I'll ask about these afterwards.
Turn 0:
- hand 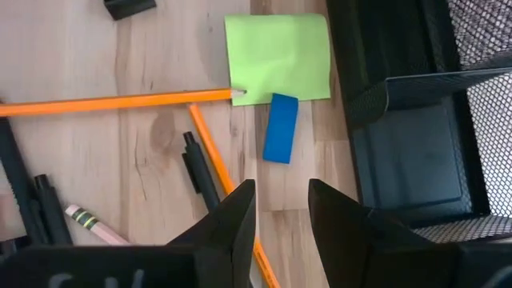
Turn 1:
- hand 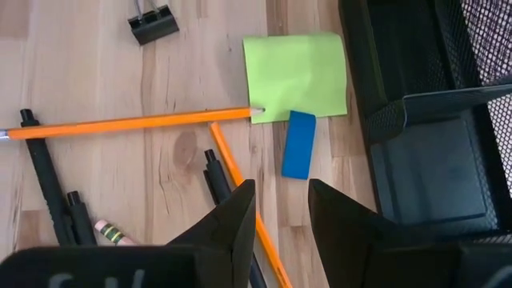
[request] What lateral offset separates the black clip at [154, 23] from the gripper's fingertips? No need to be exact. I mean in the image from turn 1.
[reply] Left: 9 cm.
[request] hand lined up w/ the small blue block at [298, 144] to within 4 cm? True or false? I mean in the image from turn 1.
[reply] True.
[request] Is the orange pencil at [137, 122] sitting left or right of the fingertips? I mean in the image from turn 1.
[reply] Left.
